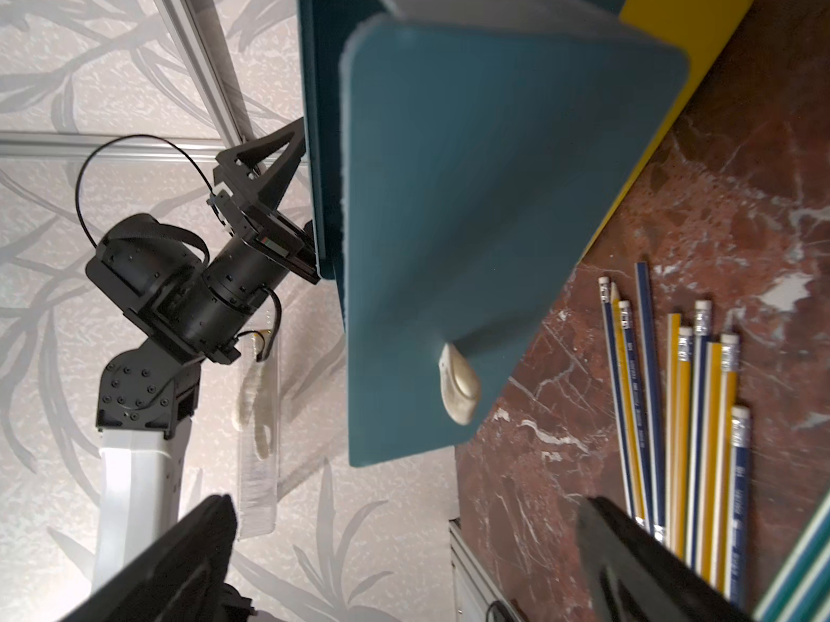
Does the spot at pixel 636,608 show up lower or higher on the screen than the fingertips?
lower
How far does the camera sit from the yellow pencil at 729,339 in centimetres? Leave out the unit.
20
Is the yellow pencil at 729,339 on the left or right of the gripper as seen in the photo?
right
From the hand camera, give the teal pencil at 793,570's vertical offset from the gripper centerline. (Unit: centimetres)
down 10
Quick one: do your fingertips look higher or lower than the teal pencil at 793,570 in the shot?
higher
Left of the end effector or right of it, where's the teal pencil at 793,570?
right
